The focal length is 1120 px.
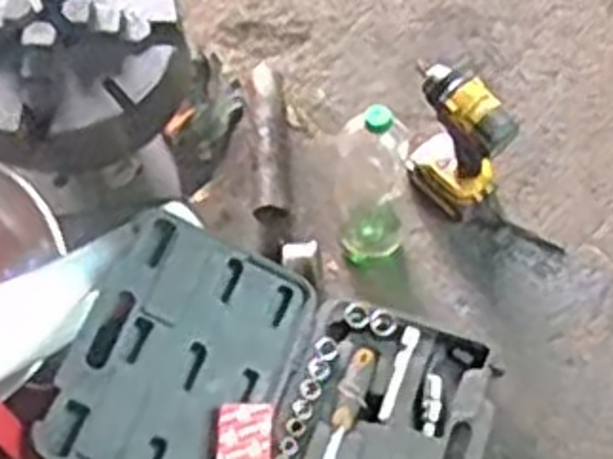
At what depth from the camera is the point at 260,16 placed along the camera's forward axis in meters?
1.767

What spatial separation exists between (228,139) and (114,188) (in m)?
0.176

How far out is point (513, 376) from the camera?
147.3 centimetres

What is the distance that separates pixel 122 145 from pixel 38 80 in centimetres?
15.5

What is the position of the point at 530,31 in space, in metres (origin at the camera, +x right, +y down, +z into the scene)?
(0.355, -0.314, 1.750)

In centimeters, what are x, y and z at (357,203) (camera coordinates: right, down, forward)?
(6.9, -3.4, 147.4)

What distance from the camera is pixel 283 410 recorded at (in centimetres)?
140.6

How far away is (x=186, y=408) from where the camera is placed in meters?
1.390

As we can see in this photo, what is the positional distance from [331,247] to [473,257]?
0.656 ft

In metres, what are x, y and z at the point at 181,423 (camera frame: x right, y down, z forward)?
(-0.148, 0.235, 1.381)

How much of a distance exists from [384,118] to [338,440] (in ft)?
1.329

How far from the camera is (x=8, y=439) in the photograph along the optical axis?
4.167ft

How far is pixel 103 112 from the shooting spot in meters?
1.418

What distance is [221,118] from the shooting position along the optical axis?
5.434 feet

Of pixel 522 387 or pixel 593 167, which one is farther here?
pixel 593 167

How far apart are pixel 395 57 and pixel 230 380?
606mm

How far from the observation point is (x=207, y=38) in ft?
5.673

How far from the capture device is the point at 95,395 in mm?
1356

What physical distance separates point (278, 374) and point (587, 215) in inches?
19.95

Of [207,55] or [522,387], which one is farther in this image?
[207,55]
